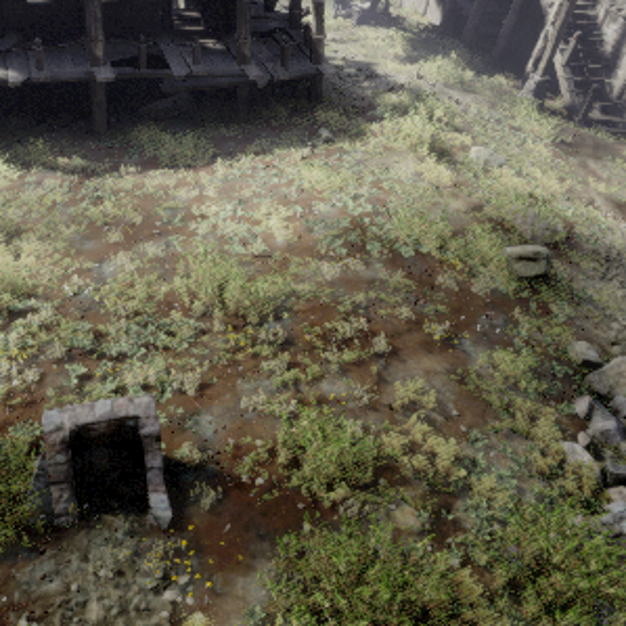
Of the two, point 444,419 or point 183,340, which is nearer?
point 444,419

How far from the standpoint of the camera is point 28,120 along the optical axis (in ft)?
62.2

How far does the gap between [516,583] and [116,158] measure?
14.0m

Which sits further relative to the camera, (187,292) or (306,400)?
(187,292)

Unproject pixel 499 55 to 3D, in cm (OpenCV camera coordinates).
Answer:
(794, -1109, 2870)

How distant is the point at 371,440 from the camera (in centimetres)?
902

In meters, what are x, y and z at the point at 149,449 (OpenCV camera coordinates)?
(-1.98, 1.63, 8.08)

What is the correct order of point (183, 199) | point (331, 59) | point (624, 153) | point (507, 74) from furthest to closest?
point (507, 74)
point (331, 59)
point (624, 153)
point (183, 199)

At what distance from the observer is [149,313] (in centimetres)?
1187

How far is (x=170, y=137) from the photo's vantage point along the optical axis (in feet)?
61.1

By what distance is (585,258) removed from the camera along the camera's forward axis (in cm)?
1607

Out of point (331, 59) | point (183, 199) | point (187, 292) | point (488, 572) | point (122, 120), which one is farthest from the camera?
point (331, 59)

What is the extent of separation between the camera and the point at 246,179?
16.5 m

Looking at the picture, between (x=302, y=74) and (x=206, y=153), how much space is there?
4761 mm

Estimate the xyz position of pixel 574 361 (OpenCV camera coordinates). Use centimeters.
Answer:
(473, 85, 1233)

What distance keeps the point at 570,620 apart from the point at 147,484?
4991 millimetres

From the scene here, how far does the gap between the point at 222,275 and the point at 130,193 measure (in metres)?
4.59

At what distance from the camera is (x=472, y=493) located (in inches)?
359

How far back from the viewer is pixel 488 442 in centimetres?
1007

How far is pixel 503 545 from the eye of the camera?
8.60 m

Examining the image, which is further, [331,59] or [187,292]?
[331,59]

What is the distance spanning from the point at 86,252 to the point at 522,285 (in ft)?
29.5

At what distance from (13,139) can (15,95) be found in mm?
2083
